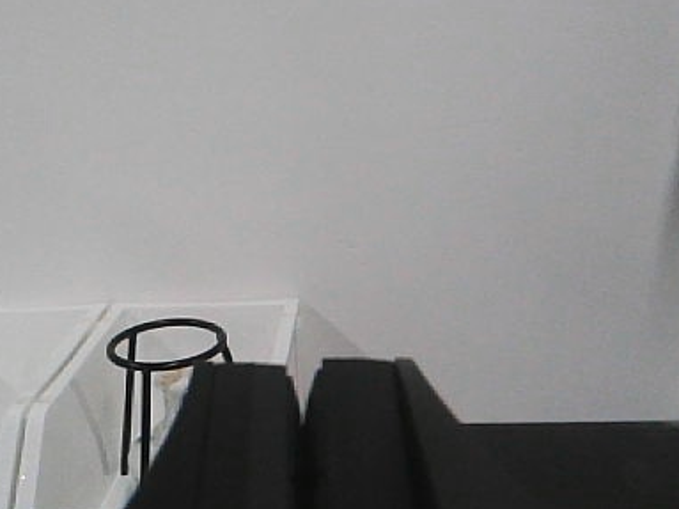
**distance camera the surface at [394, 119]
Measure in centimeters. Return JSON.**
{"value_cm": 68}

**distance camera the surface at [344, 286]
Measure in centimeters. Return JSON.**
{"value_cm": 72}

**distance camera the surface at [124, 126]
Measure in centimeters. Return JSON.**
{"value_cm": 68}

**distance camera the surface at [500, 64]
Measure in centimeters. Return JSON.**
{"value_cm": 66}

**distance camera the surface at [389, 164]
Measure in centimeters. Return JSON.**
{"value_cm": 69}

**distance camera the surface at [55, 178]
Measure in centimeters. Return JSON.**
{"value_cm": 70}

